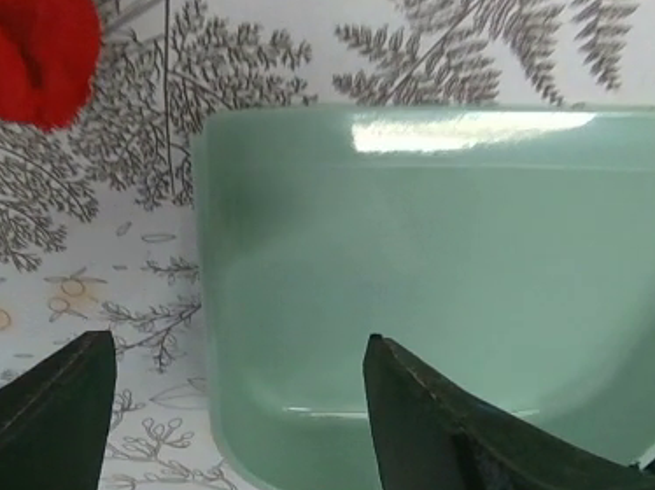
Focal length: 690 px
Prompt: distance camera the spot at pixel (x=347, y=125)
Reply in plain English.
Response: Depth: 169 millimeters.

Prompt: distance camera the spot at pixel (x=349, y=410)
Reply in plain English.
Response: Depth: 238 millimeters.

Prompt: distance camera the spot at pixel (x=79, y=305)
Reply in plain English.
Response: Depth: 201 millimeters.

